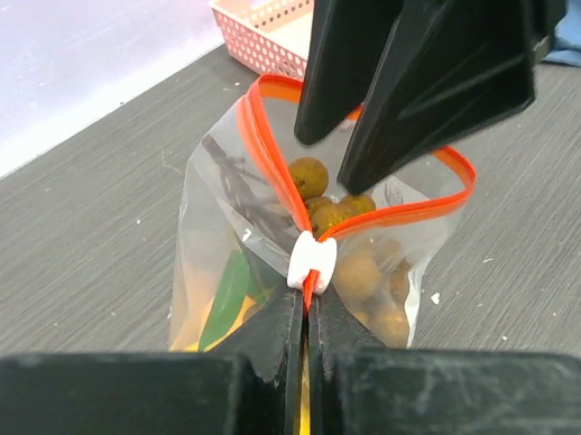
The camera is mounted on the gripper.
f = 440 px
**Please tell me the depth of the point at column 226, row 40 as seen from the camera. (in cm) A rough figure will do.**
That's 67 centimetres.

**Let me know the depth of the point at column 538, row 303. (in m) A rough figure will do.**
That's 0.36 metres.

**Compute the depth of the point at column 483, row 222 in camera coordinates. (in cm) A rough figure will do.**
42 centimetres, roughly.

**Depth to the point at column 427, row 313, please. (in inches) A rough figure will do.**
About 15 inches from the camera.

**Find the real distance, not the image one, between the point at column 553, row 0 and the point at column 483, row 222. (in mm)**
Around 305 millimetres.

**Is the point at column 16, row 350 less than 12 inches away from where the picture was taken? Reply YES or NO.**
NO

